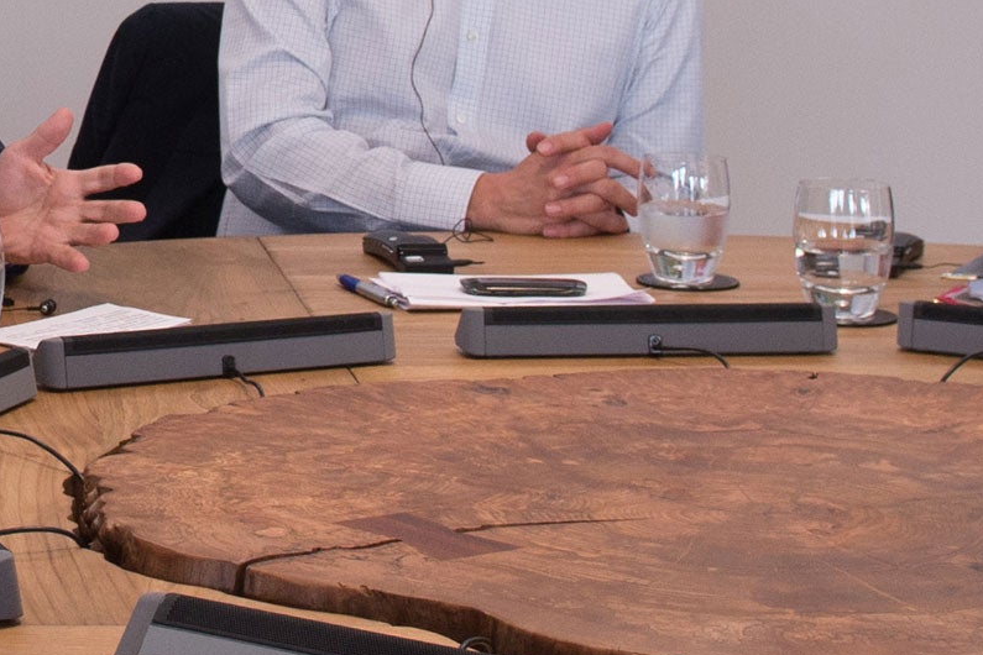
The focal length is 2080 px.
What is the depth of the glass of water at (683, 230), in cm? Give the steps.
Opposite edges: (683, 156), (683, 288)
Physical span ≈ 15.7 cm
Span in the image = 288 - 156 = 132 px
Depth = focal length · physical span / span in the image = 2080 · 15.7 / 132 = 247.4 cm
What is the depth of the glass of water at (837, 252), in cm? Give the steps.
Opposite edges: (843, 179), (843, 326)
Physical span ≈ 16.2 cm
Span in the image = 326 - 179 = 147 px
Depth = focal length · physical span / span in the image = 2080 · 16.2 / 147 = 229.2 cm
